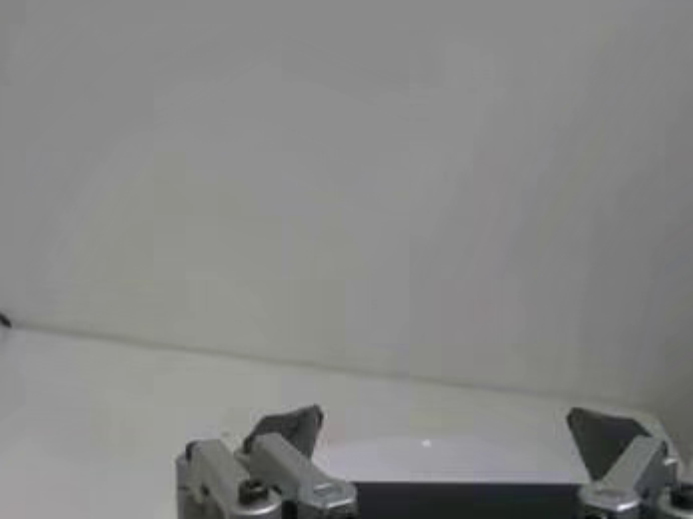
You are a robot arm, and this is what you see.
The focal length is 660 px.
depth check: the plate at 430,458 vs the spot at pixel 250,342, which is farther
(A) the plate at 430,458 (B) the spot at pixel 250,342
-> (B)
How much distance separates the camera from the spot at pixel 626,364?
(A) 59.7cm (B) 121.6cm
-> (A)
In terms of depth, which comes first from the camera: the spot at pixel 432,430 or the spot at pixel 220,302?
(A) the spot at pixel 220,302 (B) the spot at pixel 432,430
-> (B)
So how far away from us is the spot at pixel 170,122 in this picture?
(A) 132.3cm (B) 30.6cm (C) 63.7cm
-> (C)
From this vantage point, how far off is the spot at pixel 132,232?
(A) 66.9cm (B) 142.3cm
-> (A)
